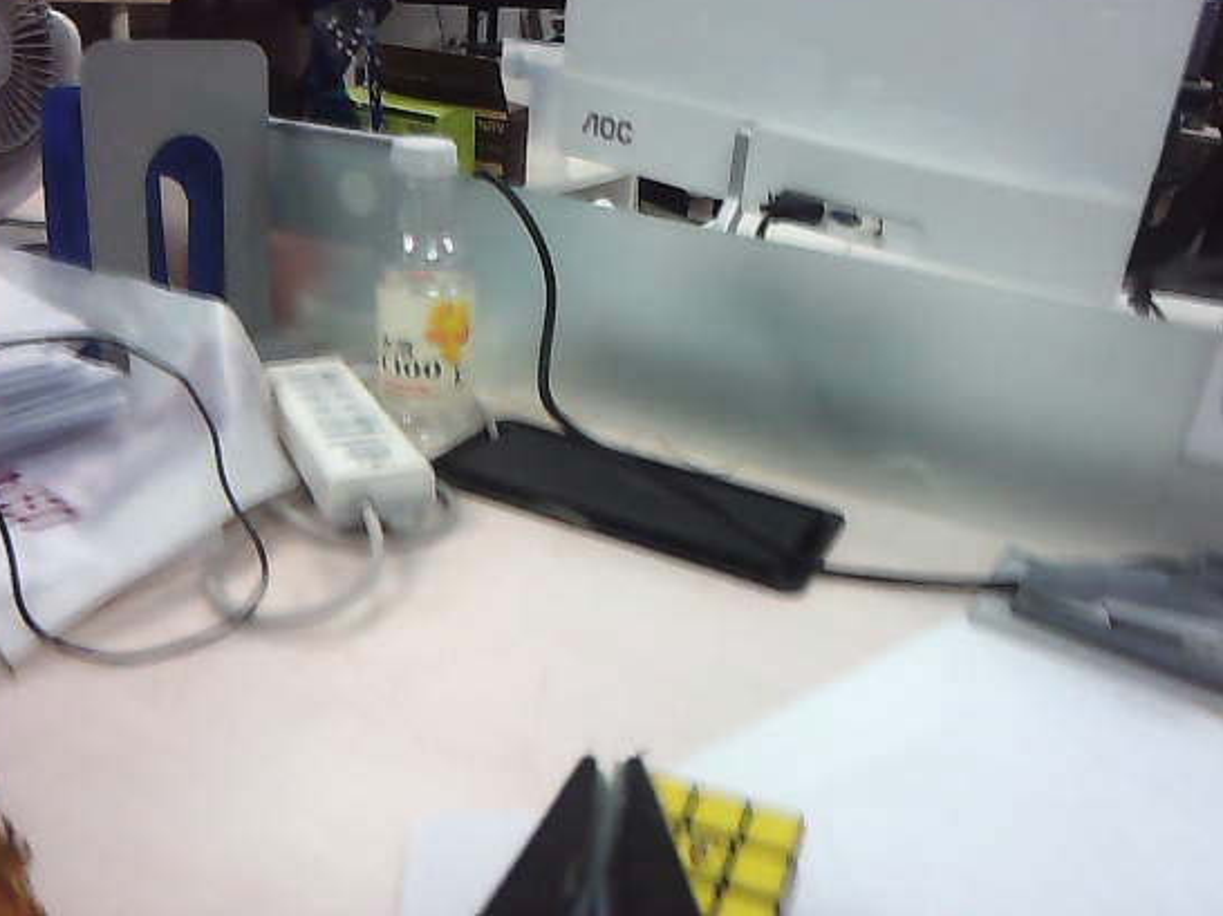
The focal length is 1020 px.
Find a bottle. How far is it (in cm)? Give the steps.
Position in the image: (428, 290)
Edges: (418, 136), (430, 452)
Size in pixels = √((430 − 418)² + (452 − 136)²) = 316 px
Real size ≈ 20.5 cm
Distance from the camera = focal length × real size ÷ size in pixels = 1020 × 20.5 ÷ 316 = 66.2 cm
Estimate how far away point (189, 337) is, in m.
0.637
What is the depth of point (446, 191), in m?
0.650
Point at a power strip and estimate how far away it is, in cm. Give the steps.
Position in the image: (355, 455)
Edges: (298, 470), (391, 421)
Size in pixels = √((391 − 298)² + (470 − 421)²) = 105 px
Real size ≈ 6.0 cm
Distance from the camera = focal length × real size ÷ size in pixels = 1020 × 6.0 ÷ 105 = 58.3 cm
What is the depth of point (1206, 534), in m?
0.615
